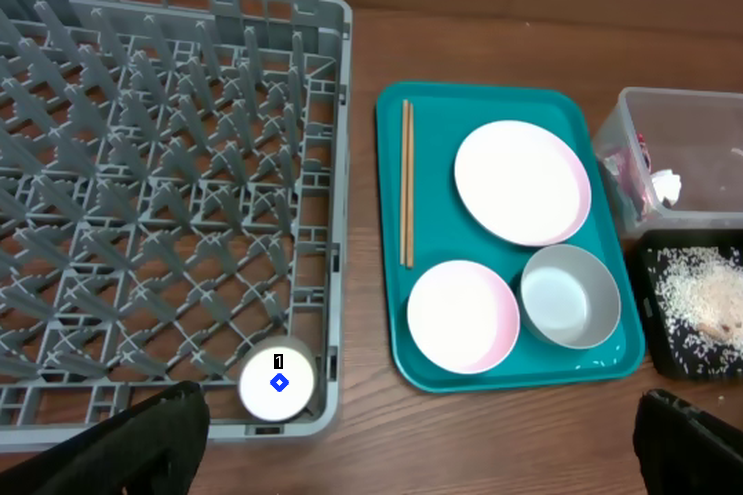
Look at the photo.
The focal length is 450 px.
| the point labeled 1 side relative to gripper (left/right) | left |
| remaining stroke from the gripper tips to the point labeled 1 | 19.4 cm |
